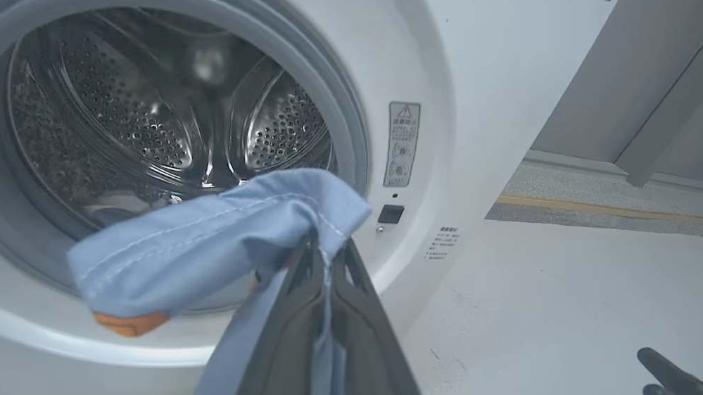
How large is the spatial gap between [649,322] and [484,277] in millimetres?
534

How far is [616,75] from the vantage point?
4.374ft

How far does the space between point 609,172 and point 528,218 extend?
627mm

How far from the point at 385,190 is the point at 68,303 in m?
0.347

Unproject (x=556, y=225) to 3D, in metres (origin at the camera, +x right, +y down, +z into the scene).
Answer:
(0.798, 0.109, 1.356)

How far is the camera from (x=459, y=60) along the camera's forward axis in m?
0.244

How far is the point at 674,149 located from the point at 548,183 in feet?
2.131

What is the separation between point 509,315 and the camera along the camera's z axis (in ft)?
3.081

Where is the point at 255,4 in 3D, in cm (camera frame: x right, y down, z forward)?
(-5.8, -11.7, 20.6)

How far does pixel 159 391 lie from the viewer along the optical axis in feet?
1.478

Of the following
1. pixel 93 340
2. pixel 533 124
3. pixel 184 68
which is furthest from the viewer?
pixel 184 68

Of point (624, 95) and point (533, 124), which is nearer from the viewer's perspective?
point (533, 124)

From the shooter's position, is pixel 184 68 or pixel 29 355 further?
pixel 184 68

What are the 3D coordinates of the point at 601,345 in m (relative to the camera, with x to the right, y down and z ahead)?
(0.678, 0.403, 0.930)

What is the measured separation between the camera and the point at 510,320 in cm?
92.8

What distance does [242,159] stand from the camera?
66.0 centimetres

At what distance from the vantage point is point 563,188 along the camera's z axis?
4.524ft

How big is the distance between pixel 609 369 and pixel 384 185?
948mm

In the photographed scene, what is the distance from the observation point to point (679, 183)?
66.76 inches

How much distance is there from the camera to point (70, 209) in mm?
365

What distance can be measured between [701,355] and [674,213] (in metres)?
0.703

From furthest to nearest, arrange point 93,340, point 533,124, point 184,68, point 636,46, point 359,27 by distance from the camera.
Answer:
1. point 636,46
2. point 184,68
3. point 93,340
4. point 533,124
5. point 359,27

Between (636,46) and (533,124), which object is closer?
(533,124)
